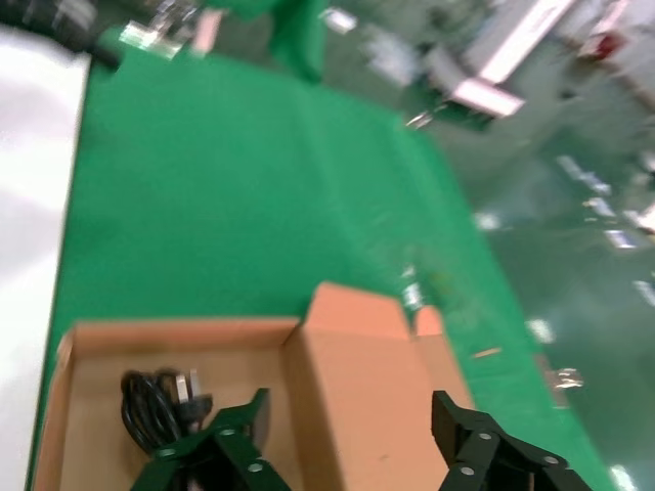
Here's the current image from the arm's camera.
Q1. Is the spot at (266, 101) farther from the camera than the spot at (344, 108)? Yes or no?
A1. No.

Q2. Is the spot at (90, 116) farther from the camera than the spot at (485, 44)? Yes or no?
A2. No.

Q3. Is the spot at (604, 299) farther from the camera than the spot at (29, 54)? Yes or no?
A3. Yes.

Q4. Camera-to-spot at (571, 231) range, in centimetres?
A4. 274.2

